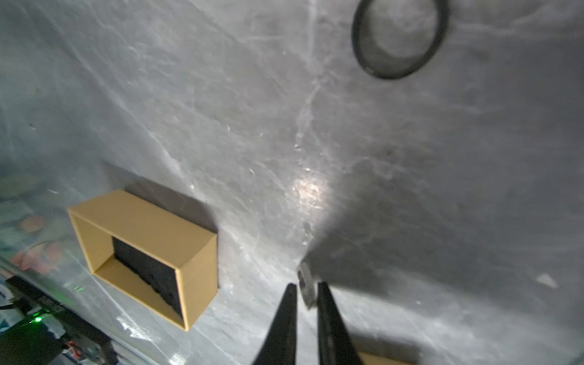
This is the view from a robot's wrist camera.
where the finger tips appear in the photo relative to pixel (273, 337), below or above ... above
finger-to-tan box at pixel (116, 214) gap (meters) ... 0.11
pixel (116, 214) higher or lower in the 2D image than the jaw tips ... higher
